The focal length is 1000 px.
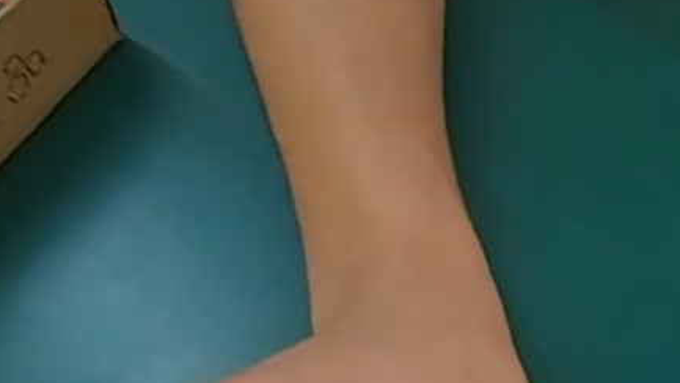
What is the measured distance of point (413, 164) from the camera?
0.880 ft

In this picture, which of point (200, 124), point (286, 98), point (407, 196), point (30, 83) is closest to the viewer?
point (407, 196)

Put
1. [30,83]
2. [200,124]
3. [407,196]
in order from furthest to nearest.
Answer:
[200,124]
[30,83]
[407,196]

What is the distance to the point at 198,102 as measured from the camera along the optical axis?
0.41 m

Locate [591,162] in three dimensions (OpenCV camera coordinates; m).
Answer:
(0.090, -0.010, 0.353)

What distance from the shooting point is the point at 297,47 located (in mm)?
294

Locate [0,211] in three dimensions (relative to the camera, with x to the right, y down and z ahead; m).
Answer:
(-0.115, 0.007, 0.348)

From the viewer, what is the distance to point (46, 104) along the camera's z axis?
344mm

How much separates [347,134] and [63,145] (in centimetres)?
13.3

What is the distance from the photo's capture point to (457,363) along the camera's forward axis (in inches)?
8.80

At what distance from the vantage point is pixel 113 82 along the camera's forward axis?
37.4cm

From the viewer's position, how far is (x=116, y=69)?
374 mm

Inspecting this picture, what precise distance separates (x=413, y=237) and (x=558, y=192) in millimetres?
115

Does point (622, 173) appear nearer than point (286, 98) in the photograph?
No

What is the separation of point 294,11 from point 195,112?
0.12 metres

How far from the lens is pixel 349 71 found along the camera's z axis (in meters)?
0.28

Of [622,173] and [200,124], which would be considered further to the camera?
[200,124]

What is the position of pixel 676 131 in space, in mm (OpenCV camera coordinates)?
(120, -22, 351)

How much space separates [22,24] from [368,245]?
5.29 inches

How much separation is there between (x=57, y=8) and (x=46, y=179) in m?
0.07

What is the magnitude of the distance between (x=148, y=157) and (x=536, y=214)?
0.15 m

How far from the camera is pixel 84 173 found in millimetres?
374
